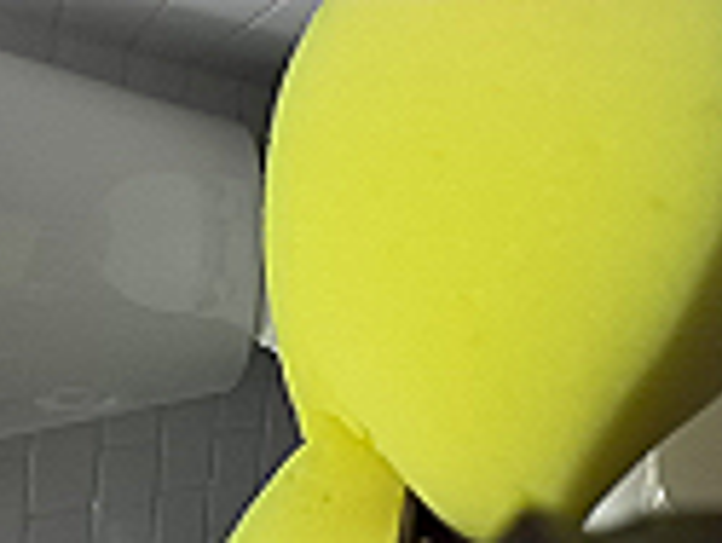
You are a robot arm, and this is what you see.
distance from camera to the spot at column 257, row 430?
[a] 41 cm
[b] 78 cm
b

I'm trying to figure out if the spot at column 118, row 326 or the spot at column 8, row 465 is closer to the camera. Which?
[a] the spot at column 118, row 326
[b] the spot at column 8, row 465
a

Which lies at a shorter distance from the camera: the spot at column 112, row 262 or the spot at column 89, row 447?
[a] the spot at column 112, row 262
[b] the spot at column 89, row 447
a

Give me the depth of the spot at column 14, row 297.
[a] 89 cm
[b] 12 cm
[c] 24 cm
[d] 46 cm
d

